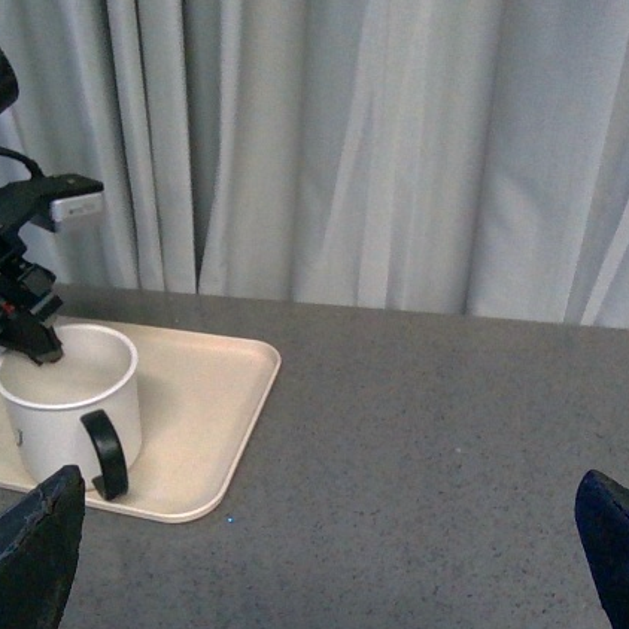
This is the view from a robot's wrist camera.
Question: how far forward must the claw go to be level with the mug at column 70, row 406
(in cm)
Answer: Roughly 23.2 cm ahead of the tips.

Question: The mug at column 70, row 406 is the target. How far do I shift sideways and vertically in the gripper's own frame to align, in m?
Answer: You'd move 0.143 m to the left and 0.147 m down.

